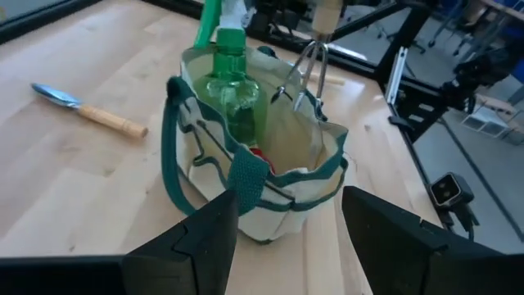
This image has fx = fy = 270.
how much sideways and how much vertical for the gripper to target the green spray bottle seen at (228, 89)
Options: 46 mm right / 22 mm up | 46 mm left / 22 mm up | 46 mm left / 22 mm down | 46 mm right / 22 mm down
46 mm left / 22 mm up

How far is the bag seen at (300, 144) displaced sideways from the gripper fingers?
Options: 30 mm left | 30 mm right
30 mm right

How much approach distance remains between the fingertips and the bag seen at (300, 144)?
Options: 130 mm | 184 mm
184 mm

